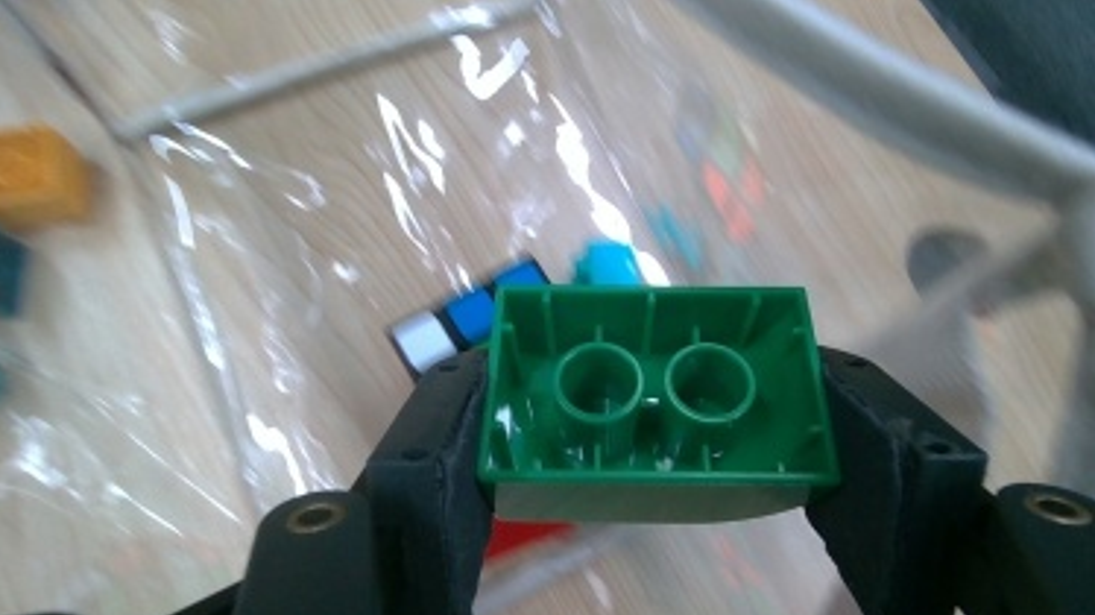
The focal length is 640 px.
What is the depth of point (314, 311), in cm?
26.0
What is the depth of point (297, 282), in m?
0.262
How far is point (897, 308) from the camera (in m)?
0.298
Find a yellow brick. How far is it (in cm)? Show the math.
Location: (30, 180)
Endpoints: (32, 127), (32, 226)
Span in the image = 226 − 127 = 99 px
Actual span ≈ 3.7 cm
Depth = focal length × actual span / span in the image = 640 × 3.7 / 99 = 23.9 cm
